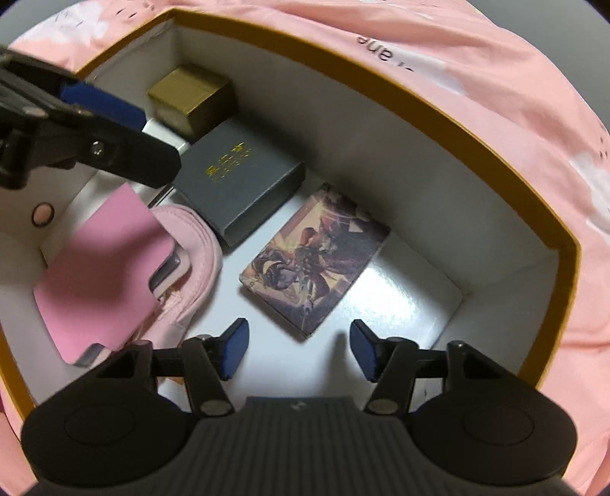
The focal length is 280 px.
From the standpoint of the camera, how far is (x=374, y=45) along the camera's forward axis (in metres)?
0.269

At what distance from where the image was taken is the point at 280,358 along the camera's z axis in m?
0.173

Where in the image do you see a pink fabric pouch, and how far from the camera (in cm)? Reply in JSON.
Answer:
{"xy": [195, 261], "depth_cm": 16.7}

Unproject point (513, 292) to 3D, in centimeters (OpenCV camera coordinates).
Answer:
(11.3, 1.9, 11.9)

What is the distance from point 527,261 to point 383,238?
0.091m

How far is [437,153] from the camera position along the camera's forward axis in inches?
4.53

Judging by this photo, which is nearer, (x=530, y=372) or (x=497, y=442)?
(x=497, y=442)

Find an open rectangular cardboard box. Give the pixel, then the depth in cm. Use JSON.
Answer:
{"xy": [438, 126], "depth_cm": 10.3}

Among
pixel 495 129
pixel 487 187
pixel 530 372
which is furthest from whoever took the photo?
pixel 495 129

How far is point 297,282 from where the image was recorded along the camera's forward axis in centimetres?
16.8

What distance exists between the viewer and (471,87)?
24.7 centimetres

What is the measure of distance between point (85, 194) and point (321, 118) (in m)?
0.195

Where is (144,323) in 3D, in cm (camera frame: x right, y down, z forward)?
(-8.9, 3.8, 14.4)

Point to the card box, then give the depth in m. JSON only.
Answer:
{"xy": [316, 256], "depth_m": 0.174}

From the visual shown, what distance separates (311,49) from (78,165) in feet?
0.641

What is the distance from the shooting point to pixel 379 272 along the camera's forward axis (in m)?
0.190

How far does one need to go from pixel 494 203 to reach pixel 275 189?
0.428ft

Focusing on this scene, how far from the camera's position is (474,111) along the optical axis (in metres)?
0.213

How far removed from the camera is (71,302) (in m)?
0.122

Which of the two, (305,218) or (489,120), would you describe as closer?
(305,218)
